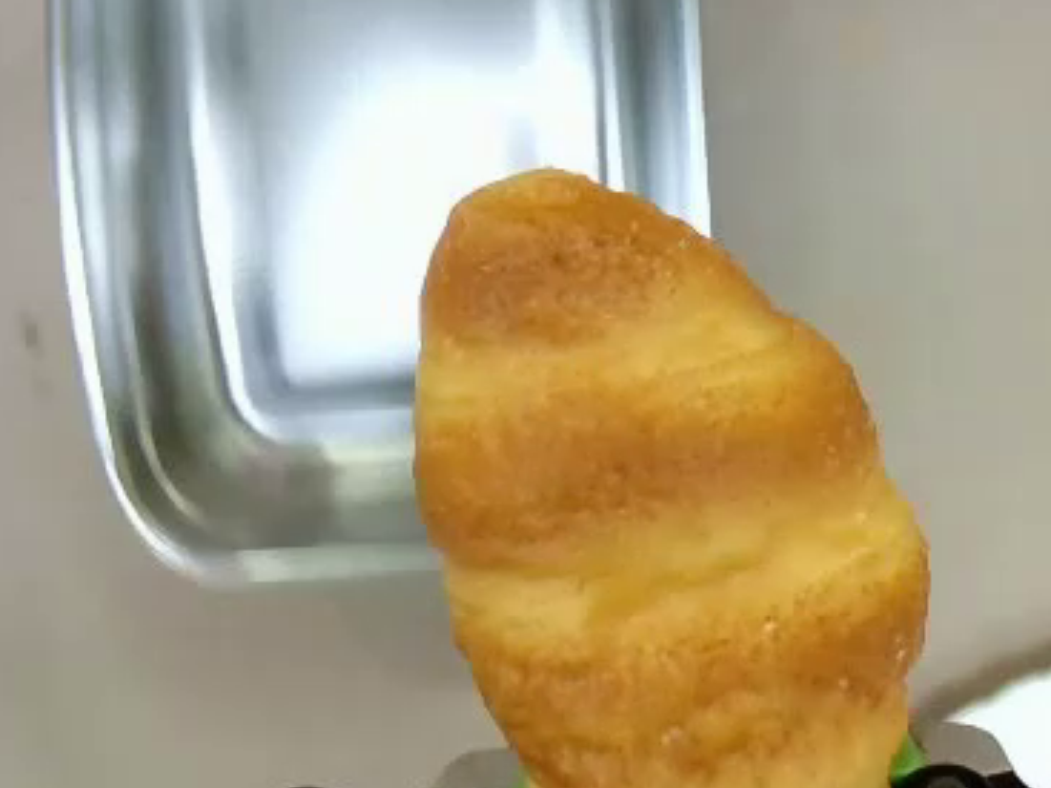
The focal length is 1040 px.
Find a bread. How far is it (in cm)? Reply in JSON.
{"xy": [671, 528], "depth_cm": 9.3}
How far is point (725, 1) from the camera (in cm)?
24.1
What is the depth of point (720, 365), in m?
0.10
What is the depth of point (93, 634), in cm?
25.8
